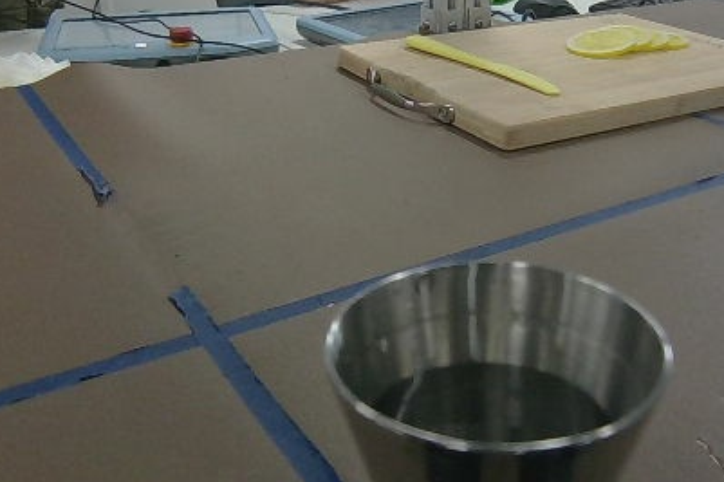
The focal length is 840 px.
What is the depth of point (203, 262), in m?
0.391
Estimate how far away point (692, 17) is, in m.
0.948
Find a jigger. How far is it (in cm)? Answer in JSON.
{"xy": [499, 387], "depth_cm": 20.9}
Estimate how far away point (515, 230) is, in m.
0.431
